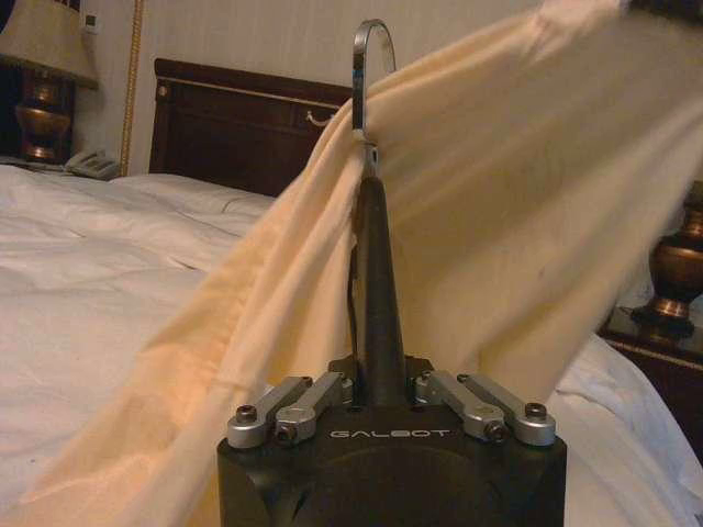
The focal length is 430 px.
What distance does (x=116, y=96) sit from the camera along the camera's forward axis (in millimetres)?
2231

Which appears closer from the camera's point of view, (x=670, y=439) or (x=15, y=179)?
(x=670, y=439)

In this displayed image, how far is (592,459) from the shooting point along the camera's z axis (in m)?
0.48

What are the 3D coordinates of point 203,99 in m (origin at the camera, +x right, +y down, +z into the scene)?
(-0.698, -0.794, 2.014)

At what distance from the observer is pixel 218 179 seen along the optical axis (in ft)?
6.77

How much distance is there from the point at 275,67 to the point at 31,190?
1195mm

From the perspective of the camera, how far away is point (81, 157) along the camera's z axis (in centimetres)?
202.7

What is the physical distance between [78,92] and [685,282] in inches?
112.79

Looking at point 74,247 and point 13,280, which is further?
point 74,247

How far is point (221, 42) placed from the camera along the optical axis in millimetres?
2011

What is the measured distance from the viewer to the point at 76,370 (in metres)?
0.46

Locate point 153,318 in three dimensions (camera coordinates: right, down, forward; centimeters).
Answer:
(-27.9, 7.0, 60.2)

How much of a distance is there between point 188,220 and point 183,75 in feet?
4.32

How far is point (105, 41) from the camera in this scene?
7.226 ft

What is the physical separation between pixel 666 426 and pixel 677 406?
25.07 inches

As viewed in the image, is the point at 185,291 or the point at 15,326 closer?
the point at 15,326

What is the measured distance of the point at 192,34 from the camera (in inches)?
80.72

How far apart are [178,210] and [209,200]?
0.37 meters

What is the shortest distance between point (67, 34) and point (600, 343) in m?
2.45

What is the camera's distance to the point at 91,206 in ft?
3.46

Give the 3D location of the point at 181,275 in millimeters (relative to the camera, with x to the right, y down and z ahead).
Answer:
(-317, 11, 800)

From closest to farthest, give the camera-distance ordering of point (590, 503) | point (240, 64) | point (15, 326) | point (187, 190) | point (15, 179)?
point (590, 503) → point (15, 326) → point (15, 179) → point (187, 190) → point (240, 64)

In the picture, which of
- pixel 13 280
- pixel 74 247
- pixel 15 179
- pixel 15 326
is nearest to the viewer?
pixel 15 326
